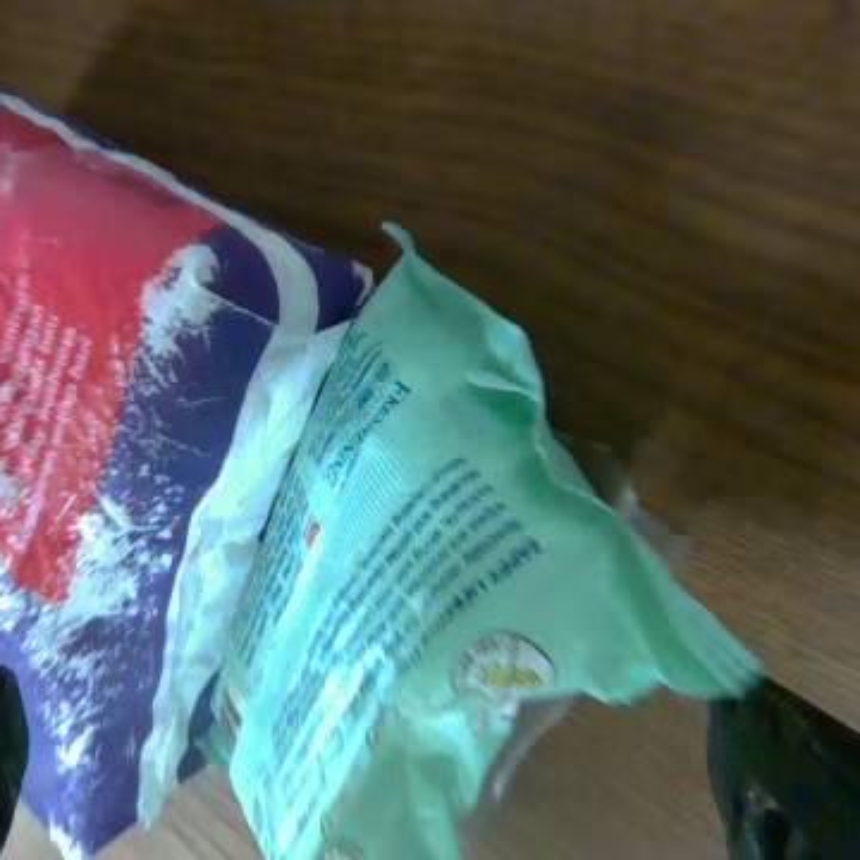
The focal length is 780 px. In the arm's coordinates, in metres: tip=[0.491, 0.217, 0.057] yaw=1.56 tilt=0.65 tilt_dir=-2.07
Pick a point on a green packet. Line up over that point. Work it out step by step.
Green packet: at (455, 596)
Spot straight below the gripper: (417, 666)
Offset right in the picture: about 0.004 m
Offset up in the picture: about 0.010 m
Picture right, in the arm's axes = (cos(yaw), sin(yaw)) = (cos(1.56), sin(1.56)) = (0.011, 1.000)
Picture up, in the arm's axes = (-sin(yaw), cos(yaw)) = (-1.000, 0.011)
Move = offset right * picture right + offset up * picture up = 0.004 * (0.011, 1.000) + 0.010 * (-1.000, 0.011) = (-0.010, 0.004) m
Goal = tip + move = (0.491, 0.217) + (-0.010, 0.004) = (0.481, 0.221) m
Length of the move = sqrt((-0.010)^2 + 0.004^2) = 0.011 m
Lined up before moving (within 0.02 m)? 0.011 < 0.02, so yes
